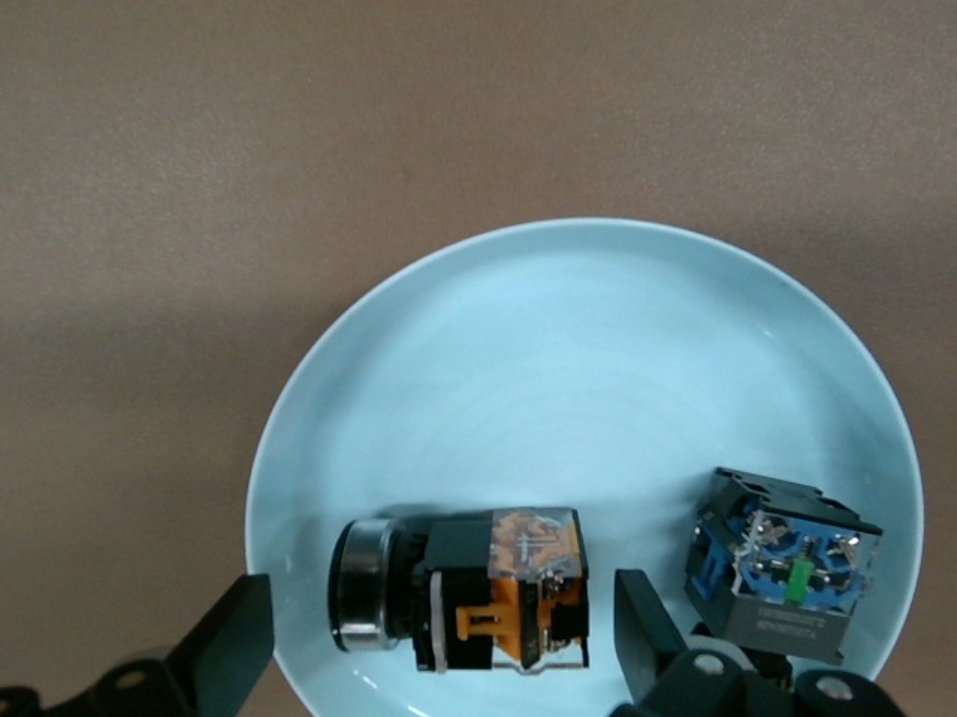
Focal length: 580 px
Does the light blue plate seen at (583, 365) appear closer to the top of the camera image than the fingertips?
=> yes
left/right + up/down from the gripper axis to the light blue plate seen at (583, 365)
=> right 0.039 m; up 0.062 m
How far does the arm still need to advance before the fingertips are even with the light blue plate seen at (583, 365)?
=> 0.006 m
